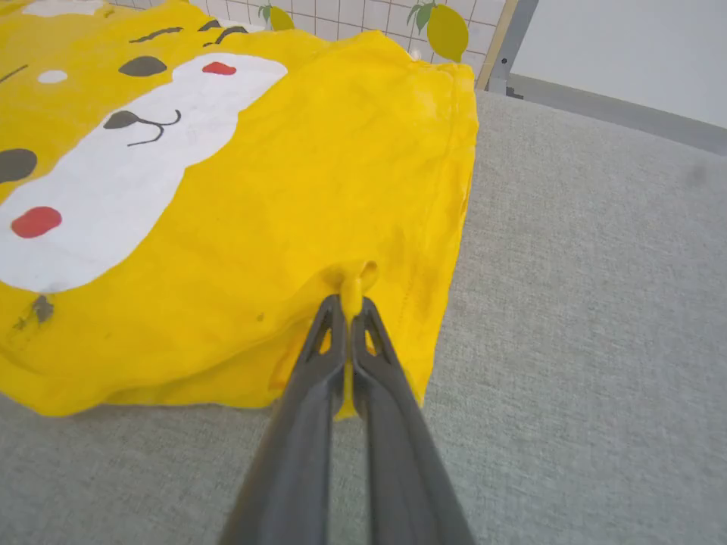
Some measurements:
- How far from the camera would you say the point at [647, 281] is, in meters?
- 0.194 meters
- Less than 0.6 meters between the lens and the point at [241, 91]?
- Yes
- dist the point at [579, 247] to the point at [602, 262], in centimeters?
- 1.2 centimeters
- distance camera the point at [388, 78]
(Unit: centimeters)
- 26.7 centimeters
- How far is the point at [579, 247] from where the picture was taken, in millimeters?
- 200 millimeters
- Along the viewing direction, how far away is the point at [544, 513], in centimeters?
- 12.9 centimeters
